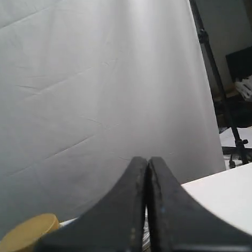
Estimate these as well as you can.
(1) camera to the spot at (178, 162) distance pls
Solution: Its depth is about 42.2 in.
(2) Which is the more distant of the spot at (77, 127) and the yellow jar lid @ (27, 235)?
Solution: The spot at (77, 127) is farther.
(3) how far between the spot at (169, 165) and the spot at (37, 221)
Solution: About 27.2 in, straight-line.
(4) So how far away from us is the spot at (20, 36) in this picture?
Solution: Approximately 41.1 in.
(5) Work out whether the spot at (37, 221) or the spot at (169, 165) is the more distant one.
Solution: That's the spot at (169, 165).
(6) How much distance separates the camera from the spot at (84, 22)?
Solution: Depth: 39.4 in.
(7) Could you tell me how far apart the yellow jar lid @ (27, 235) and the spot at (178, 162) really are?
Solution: They're about 28.8 in apart.
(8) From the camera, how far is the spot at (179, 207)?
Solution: Somewhere near 2.9 in.
